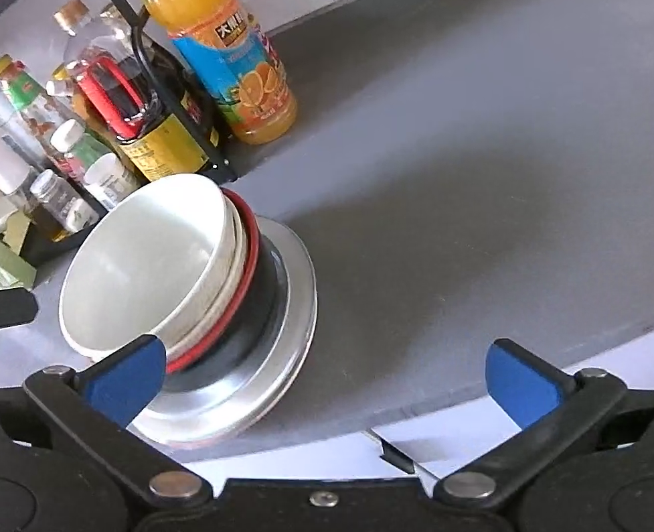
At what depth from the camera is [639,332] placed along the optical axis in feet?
1.071

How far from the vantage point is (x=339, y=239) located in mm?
465

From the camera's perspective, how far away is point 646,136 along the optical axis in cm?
38.3

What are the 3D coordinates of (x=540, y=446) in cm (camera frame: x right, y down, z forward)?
(3.2, 2.8, 6.6)

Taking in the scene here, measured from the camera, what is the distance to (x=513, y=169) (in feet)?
1.396

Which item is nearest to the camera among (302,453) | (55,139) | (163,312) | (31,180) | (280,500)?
(280,500)

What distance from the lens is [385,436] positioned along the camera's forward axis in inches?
18.10

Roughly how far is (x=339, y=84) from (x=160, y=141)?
230 mm

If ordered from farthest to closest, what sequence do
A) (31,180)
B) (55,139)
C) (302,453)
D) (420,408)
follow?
(31,180), (55,139), (302,453), (420,408)

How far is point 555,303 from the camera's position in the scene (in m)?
0.352

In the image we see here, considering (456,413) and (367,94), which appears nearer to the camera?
(456,413)

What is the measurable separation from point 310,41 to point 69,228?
1.384ft

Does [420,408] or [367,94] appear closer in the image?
[420,408]

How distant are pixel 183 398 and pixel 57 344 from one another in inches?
11.22

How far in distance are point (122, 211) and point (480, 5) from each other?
507mm

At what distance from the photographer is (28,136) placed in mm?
570

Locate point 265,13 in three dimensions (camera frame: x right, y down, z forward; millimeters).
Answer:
(-85, -344, 614)

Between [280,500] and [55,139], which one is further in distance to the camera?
[55,139]

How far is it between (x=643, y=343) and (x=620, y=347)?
0.039m

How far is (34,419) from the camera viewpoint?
76 mm

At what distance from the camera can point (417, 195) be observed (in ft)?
1.488

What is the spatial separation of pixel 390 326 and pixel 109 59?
0.386 m

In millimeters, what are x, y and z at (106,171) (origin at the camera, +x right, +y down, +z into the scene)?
(-275, -114, 570)
